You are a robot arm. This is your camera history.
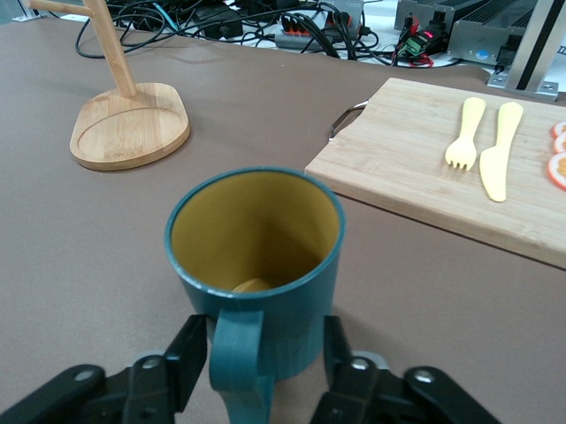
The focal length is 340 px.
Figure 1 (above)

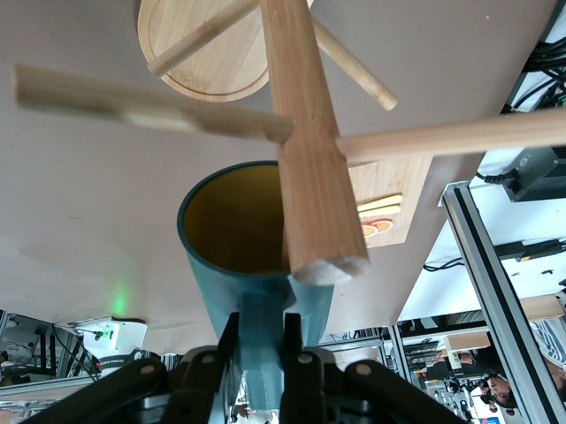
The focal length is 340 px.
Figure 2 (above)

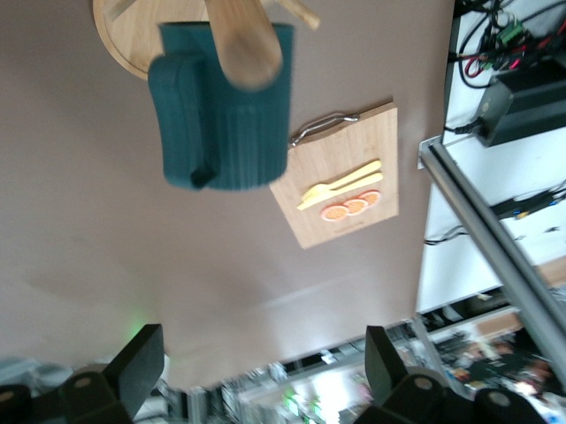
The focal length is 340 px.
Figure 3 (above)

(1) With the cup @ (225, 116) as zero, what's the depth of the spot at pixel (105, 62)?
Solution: About 20cm
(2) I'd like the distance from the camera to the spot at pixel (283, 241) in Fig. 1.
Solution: About 21cm
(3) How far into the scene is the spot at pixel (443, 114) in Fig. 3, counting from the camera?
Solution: About 59cm
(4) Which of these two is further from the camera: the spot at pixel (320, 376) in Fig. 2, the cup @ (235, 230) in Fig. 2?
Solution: The cup @ (235, 230) in Fig. 2
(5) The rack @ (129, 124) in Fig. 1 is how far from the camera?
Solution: About 42cm
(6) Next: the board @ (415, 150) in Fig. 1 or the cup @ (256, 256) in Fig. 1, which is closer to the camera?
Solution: The cup
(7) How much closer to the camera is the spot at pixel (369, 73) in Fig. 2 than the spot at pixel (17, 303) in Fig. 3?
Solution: 52cm
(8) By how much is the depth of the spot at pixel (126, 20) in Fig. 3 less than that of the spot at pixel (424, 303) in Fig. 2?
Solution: 103cm
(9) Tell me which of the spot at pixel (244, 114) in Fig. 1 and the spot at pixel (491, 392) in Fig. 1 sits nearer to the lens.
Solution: The spot at pixel (491, 392) in Fig. 1
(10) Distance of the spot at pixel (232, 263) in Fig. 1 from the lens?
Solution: About 21cm
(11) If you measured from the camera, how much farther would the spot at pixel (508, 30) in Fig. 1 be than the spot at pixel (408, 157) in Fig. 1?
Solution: About 17cm
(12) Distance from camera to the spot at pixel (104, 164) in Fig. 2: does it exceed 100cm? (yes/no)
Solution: No
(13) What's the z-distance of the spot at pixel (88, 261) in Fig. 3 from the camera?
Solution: About 67cm
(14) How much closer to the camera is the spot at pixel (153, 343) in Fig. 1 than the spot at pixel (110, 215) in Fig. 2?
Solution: 37cm
